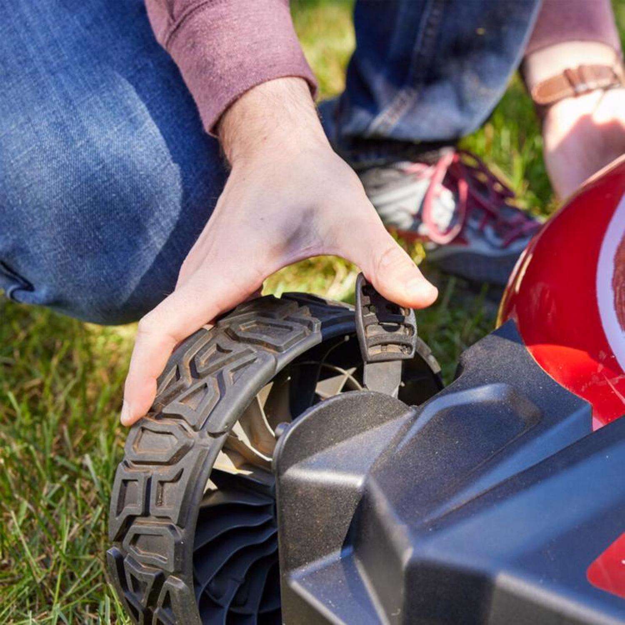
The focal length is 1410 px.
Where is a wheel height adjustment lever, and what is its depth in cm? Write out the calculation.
Pixel: (383, 337)
Opposite edges: (362, 273), (393, 396)
Size in pixels = sqrt((393 - 362)^2 + (396 - 273)^2) = 127 px
Real size ≈ 6.6 cm
Distance from the camera = focal length * real size / size in pixels = 1410 * 6.6 / 127 = 73.3 cm
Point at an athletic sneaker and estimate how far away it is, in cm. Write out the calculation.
Pixel: (452, 213)
Opposite edges: (371, 167), (520, 252)
Size in pixels = sqrt((520 - 371)^2 + (252 - 167)^2) = 172 px
Real size ≈ 14.9 cm
Distance from the camera = focal length * real size / size in pixels = 1410 * 14.9 / 172 = 122.1 cm
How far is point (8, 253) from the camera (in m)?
0.959
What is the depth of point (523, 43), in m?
1.133
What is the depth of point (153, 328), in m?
0.743
